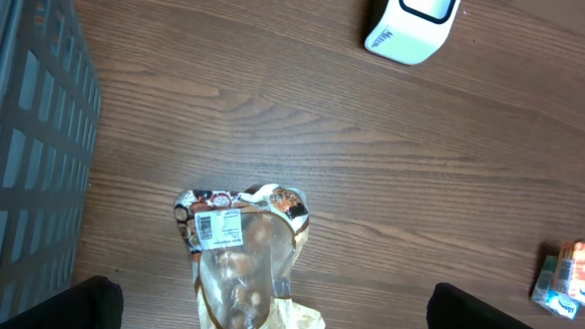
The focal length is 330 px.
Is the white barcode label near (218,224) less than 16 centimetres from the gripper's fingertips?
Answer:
no
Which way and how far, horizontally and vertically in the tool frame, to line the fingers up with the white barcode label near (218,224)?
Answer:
5.7 centimetres to the left and 11.8 centimetres down
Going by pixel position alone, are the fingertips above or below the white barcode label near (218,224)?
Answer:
below
